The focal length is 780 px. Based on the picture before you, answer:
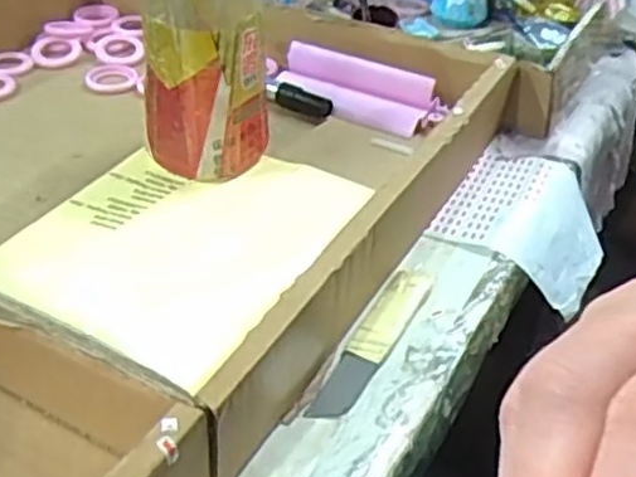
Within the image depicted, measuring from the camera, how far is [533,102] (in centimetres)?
52.5

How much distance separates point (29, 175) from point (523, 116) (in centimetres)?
32.1

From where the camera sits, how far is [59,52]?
1.937ft

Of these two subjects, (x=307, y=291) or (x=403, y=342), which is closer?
(x=307, y=291)

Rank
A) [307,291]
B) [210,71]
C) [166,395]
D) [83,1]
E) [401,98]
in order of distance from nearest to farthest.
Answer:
[166,395], [307,291], [210,71], [401,98], [83,1]

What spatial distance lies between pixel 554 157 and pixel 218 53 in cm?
23.8

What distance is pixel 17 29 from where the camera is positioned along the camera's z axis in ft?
1.945

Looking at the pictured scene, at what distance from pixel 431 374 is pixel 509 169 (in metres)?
0.188

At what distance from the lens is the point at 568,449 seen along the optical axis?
0.443 ft

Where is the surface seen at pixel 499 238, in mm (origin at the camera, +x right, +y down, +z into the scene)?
(103, 0, 450)

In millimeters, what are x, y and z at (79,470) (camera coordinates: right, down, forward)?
(-95, 93, 311)

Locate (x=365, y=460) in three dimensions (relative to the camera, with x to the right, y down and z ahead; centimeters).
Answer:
(2.0, 9.3, 33.1)

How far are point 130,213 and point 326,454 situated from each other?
181 mm

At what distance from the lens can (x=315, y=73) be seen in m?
0.554

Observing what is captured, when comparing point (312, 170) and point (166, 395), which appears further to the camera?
point (312, 170)

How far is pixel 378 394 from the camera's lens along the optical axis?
0.359 metres

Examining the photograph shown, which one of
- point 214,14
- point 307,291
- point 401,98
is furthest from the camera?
point 401,98

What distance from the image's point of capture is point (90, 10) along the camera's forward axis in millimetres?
628

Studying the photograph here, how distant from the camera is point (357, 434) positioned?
0.341 meters

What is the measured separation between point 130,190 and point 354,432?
0.201 m

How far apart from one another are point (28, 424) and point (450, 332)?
201 mm

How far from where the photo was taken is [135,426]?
0.293 m

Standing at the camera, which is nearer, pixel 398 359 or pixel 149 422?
pixel 149 422
